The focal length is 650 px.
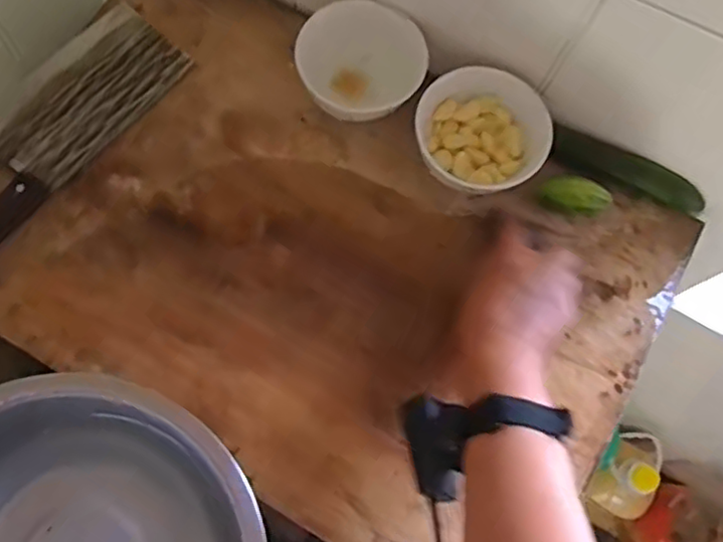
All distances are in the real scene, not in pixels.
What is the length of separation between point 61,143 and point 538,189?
1.367ft

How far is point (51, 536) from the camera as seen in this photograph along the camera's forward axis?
48.4 cm

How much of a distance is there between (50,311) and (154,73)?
0.23 m

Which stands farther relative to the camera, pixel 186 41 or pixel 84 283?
pixel 186 41

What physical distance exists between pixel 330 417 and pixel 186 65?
34.3cm

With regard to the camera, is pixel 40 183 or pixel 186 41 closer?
pixel 40 183

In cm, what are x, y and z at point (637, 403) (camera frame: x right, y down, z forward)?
(47.8, 23.5, 119.2)

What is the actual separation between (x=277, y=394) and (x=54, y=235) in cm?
23.8

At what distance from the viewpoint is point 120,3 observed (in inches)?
23.65

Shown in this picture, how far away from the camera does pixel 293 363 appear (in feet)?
1.73

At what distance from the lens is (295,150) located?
0.58 m

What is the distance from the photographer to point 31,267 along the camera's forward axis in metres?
0.53

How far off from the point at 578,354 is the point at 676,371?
2.265 ft

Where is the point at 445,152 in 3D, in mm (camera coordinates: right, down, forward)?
(70, -102, 569)

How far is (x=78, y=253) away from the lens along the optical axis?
1.771ft

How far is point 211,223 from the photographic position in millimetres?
557

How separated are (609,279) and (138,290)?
40.0cm

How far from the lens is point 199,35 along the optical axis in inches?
23.70

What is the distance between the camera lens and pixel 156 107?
0.57m

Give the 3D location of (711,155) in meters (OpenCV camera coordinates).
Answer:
(0.295, -0.098, 0.588)

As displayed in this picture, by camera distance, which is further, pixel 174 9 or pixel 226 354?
pixel 174 9
